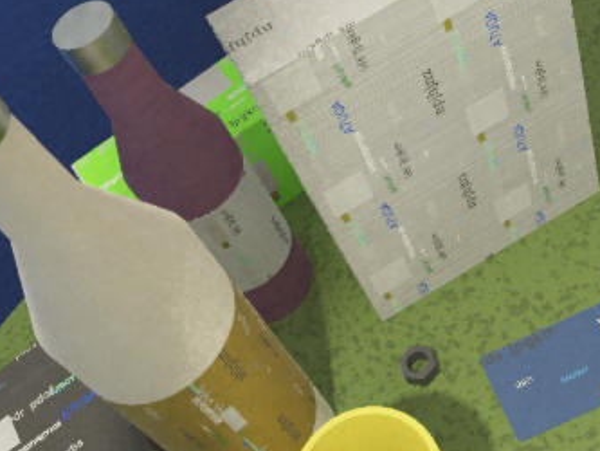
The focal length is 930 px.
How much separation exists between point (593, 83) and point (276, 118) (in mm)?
280

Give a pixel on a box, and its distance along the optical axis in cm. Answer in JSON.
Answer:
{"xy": [426, 80], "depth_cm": 42.8}

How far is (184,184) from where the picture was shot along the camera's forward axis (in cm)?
47.0

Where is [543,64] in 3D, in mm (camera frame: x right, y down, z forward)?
(121, -80, 452)

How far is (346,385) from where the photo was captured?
0.537 m

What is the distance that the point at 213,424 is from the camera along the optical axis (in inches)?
16.52

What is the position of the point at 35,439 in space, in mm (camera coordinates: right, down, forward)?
(-148, 119, 536)

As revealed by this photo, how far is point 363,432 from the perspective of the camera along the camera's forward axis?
0.417 meters

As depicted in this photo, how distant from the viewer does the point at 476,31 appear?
0.419 metres

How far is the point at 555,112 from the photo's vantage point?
48.2 centimetres

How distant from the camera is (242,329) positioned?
41.1cm

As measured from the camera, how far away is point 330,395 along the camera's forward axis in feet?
1.762

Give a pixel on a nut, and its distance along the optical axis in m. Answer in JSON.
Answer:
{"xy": [411, 359], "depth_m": 0.526}

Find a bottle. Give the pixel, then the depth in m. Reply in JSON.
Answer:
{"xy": [186, 163], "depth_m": 0.466}
